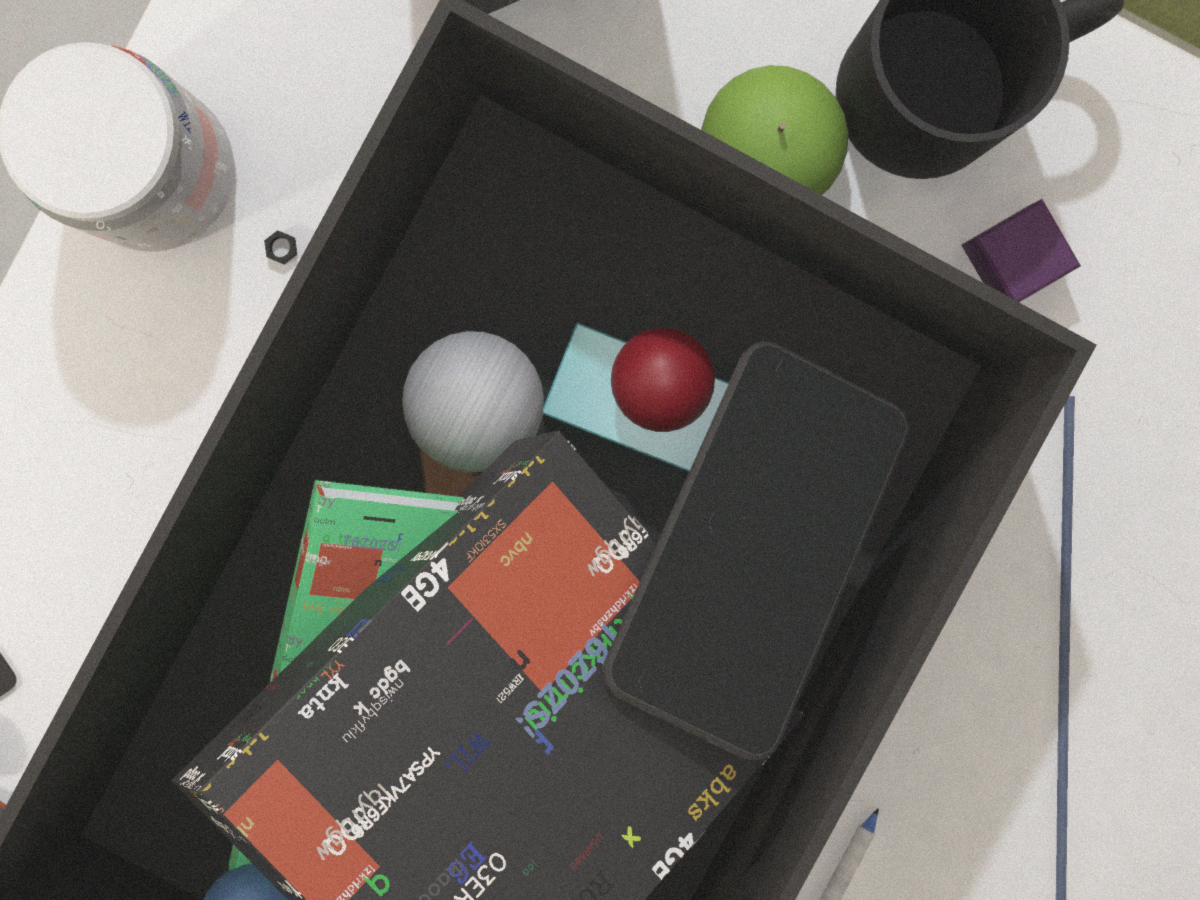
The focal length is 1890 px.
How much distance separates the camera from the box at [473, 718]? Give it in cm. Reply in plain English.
The box at [473, 718] appears at a camera distance of 66.2 centimeters.
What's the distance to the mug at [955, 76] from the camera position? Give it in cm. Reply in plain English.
Relative to the camera, the mug at [955, 76] sits at a depth of 82.9 centimeters.
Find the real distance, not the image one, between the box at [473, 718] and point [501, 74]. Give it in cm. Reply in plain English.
The 3D distance between the box at [473, 718] and point [501, 74] comes to 25.4 centimeters.
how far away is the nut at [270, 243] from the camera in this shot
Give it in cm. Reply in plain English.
The distance between the lens and the nut at [270, 243] is 82.7 centimeters.
